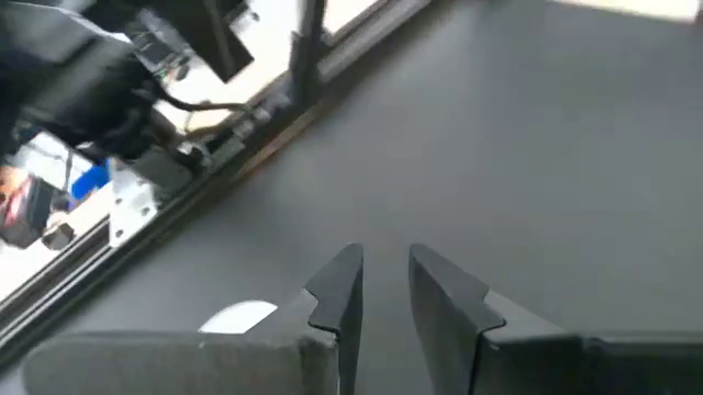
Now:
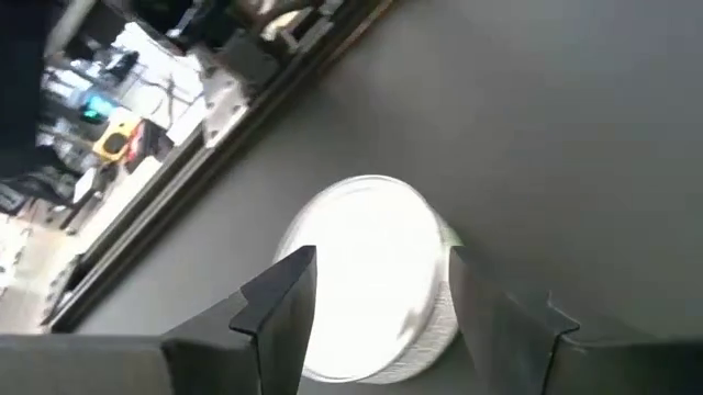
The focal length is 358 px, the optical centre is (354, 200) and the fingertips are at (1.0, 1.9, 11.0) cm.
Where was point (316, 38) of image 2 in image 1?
[228, 156]
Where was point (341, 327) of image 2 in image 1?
out of view
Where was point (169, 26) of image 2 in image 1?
[83, 140]
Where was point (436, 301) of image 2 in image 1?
out of view
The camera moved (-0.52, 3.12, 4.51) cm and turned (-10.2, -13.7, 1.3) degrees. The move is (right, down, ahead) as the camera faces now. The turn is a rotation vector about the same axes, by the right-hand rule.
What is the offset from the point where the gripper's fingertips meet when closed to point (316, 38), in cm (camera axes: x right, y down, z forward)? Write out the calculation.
In image 1: (228, 156)
Lens distortion: small
Corrected for the turn = (228, 156) rotated by (10.2, 13.7, -1.3) degrees = (314, 95)
Disparity in y = 95 − 38 = 57 px
Pixels from centre = 95 − 200 = -105 px
Depth = (focal length × move down − pixels from centre × move ahead) ÷ disparity = (358 × 3.12 − (-105) × 4.51) ÷ 57 = (1116.96 − (-473.55)) ÷ 57 = 1590.51 ÷ 57 = 27.9 cm
Right of the camera = (x − centre x) × depth ÷ focal length = (316 − 354) × 27.9 ÷ 358 = -3.0 cm
Down from the camera = (y − centre y) × depth ÷ focal length = (38 − 200) × 27.9 ÷ 358 = -12.6 cm
Offset = (right, down, depth) − fingertips = (-3.0, -12.6, 27.9) − (1.0, 1.9, 11.0) = (-4.0, -14.5, 16.9) cm
Is that point where the fingertips would close? no
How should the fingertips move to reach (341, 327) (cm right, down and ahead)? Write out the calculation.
In image 1: out of view, so can't triangulate
Depth by eye ≈ 13.2 cm
Right of the camera = (x − centre x) × depth ÷ focal length = (341 − 354) × 13.2 ÷ 358 = -0.5 cm
Down from the camera = (y − centre y) × depth ÷ focal length = (327 − 200) × 13.2 ÷ 358 = 4.7 cm
Offset = (right, down, depth) − fingertips = (-0.5, 4.7, 13.2) − (1.0, 1.9, 11.0) = (-1.5, 2.8, 2.2) cm
Is that point where the fingertips would close? no
